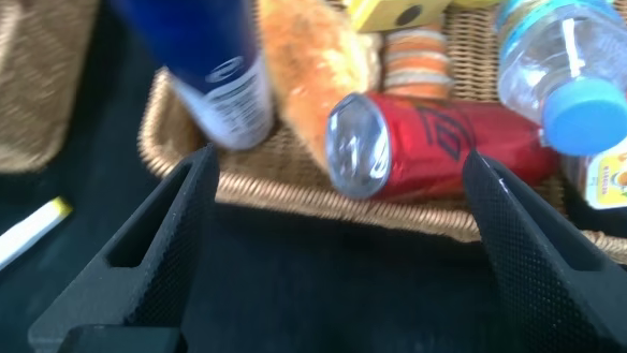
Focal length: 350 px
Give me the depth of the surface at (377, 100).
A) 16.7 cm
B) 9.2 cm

A)

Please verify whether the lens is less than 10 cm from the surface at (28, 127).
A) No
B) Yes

A)

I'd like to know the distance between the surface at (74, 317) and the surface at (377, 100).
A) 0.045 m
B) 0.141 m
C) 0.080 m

B)

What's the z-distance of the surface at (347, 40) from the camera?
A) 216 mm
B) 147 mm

A)

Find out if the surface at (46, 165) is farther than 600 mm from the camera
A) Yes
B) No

B)

